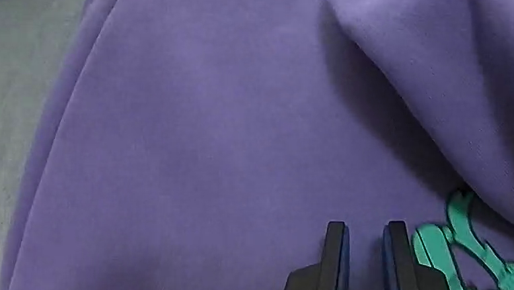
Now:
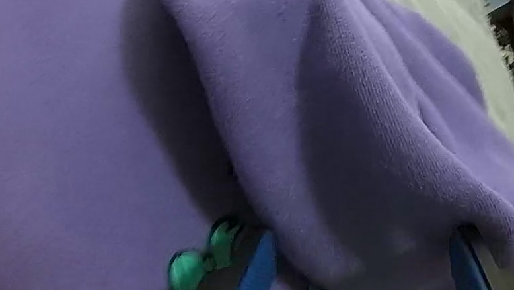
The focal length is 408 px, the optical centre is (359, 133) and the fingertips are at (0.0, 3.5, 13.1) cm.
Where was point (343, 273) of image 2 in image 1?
out of view
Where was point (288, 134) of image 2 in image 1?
[483, 116]
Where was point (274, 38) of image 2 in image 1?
[443, 35]
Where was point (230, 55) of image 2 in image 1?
[410, 61]
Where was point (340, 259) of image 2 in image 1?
out of view
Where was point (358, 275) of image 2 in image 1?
out of view
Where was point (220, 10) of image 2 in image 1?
[389, 25]
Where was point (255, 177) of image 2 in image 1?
[463, 159]
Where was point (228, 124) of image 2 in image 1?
[429, 120]
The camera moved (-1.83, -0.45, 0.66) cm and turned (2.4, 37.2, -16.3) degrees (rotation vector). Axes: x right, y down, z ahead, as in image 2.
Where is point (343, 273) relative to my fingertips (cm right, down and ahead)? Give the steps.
Match in image 1: out of view, so can't triangulate
Depth: about 14.0 cm
Right of the camera: about -0.6 cm
Down from the camera: about 5.0 cm
From the fingertips = (right, down, depth) - fingertips = (-0.6, 5.0, 14.0) - (0.0, 3.5, 13.1) = (-0.6, 1.5, 0.9) cm
Between the fingers? maybe
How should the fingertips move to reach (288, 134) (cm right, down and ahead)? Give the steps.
Match in image 1: (483, 116)
Lens distortion: too large to triangulate
Depth: about 13.3 cm
Right of the camera = (x - centre x) * depth / focal length = (288 - 359) * 13.3 / 408 = -2.3 cm
Down from the camera = (y - centre y) * depth / focal length = (134 - 133) * 13.3 / 408 = 0.0 cm
From the fingertips = (right, down, depth) - fingertips = (-2.3, 0.0, 13.3) - (0.0, 3.5, 13.1) = (-2.3, -3.5, 0.2) cm
Between the fingers? no
